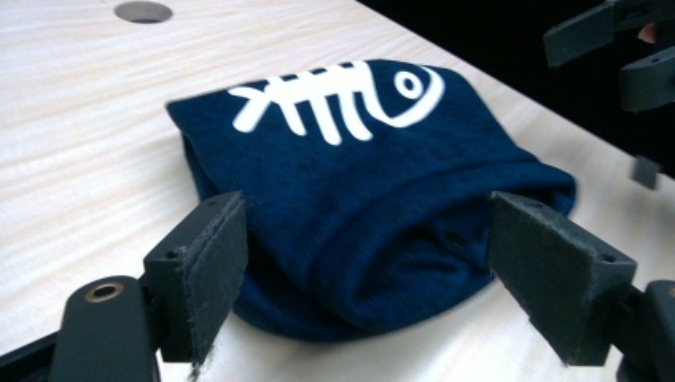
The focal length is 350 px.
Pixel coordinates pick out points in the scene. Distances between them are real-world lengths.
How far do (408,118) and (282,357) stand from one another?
155mm

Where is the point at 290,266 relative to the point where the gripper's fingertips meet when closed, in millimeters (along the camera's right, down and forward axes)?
(-28, 23, 24)

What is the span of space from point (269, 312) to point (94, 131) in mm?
174

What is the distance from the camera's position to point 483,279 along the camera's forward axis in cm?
16.6

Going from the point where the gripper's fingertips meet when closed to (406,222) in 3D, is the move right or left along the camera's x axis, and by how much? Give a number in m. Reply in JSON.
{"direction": "right", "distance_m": 0.019}

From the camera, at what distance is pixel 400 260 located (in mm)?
148

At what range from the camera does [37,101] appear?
0.740 ft

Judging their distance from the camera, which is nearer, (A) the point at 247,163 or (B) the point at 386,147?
(A) the point at 247,163

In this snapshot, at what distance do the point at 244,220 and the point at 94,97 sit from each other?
213 mm

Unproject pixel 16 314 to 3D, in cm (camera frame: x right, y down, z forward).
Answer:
(-13.4, 5.1, 14.4)

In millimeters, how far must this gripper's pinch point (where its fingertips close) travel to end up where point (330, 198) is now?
47

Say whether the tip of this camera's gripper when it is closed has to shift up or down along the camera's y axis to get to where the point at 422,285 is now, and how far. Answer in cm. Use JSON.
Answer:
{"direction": "down", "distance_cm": 3.2}

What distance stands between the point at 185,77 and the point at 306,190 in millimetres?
178

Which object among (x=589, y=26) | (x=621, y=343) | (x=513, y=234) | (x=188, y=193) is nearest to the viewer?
(x=621, y=343)

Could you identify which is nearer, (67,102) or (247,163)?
(247,163)

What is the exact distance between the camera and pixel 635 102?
171mm

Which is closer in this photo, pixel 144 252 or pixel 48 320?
pixel 48 320

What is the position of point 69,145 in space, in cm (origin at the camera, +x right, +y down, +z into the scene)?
(-16.2, -2.8, 20.6)

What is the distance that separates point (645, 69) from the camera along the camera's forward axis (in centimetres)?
16.5

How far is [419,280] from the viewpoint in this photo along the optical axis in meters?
0.146

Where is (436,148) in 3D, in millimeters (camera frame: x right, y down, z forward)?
(56, -24, 194)

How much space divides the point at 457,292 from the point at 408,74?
0.490 ft

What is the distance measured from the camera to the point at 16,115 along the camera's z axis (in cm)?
21.4

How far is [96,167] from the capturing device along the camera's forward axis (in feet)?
0.654

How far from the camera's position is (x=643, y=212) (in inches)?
10.84

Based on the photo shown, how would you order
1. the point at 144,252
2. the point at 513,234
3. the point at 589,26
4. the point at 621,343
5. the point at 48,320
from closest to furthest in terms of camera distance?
1. the point at 621,343
2. the point at 513,234
3. the point at 48,320
4. the point at 144,252
5. the point at 589,26

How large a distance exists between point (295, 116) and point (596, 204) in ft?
0.804
